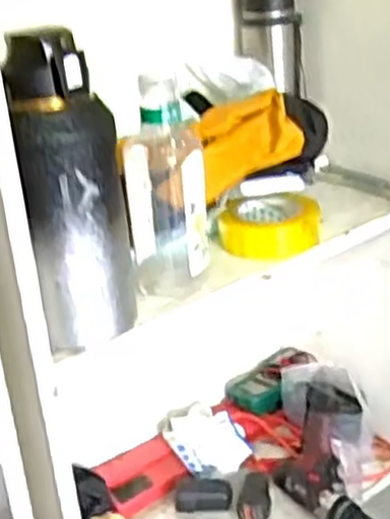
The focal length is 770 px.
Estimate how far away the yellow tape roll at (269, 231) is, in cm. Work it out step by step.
Opposite edges: (216, 233), (321, 221)
Physical size ≈ 13.6 cm
Apparent size = √((321 - 216)² + (233 - 221)²) = 106 px
Distance from the camera = focal length · physical size / apparent size = 770 · 13.6 / 106 = 98.8 cm
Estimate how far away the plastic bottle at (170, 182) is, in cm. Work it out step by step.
Opposite edges: (152, 69), (180, 288)
Physical size ≈ 24.3 cm
Apparent size = √((180 - 152)² + (288 - 69)²) = 221 px
Distance from the camera = focal length · physical size / apparent size = 770 · 24.3 / 221 = 84.7 cm
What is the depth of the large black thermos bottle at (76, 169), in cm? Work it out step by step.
Opposite edges: (44, 26), (99, 343)
Physical size ≈ 30.6 cm
Apparent size = √((99 - 44)² + (343 - 26)²) = 322 px
Distance from the camera = focal length · physical size / apparent size = 770 · 30.6 / 322 = 73.2 cm
